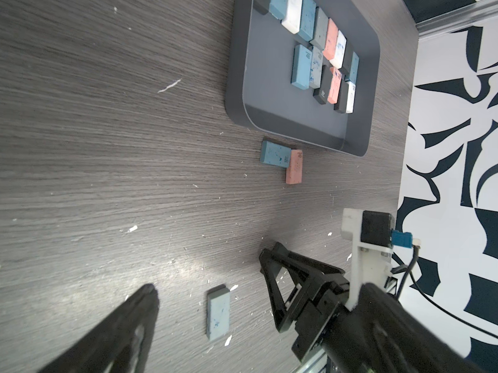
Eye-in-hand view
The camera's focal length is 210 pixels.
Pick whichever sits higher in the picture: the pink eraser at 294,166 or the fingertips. The pink eraser at 294,166
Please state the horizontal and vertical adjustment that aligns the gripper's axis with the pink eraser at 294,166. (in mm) Right 55 millimetres; down 27 millimetres
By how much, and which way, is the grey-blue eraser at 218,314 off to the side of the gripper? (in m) Left 0.038 metres
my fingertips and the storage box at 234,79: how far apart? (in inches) 6.6 inches
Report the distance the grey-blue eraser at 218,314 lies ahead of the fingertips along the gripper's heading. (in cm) 7.8 centimetres
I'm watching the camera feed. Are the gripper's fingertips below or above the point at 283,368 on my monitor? Above
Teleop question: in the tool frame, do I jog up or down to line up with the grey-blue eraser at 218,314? Down
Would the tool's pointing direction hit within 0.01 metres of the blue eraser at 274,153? No
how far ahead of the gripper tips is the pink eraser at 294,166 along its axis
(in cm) 19.8 centimetres
